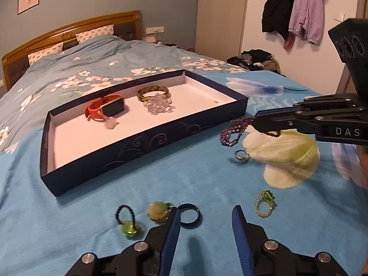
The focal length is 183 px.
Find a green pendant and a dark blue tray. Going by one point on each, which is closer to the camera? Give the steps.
Green pendant: at (160, 211), depth ~ 14.3 cm
Dark blue tray: at (145, 144), depth ~ 19.4 cm
Comparison: 14.3 < 19.4
Closer: green pendant
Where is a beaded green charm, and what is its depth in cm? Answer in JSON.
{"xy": [127, 224], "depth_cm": 13.3}
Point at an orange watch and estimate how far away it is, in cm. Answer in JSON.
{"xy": [105, 109], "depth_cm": 24.0}
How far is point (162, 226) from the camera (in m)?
0.096
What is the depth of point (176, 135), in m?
0.218
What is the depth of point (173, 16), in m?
1.811
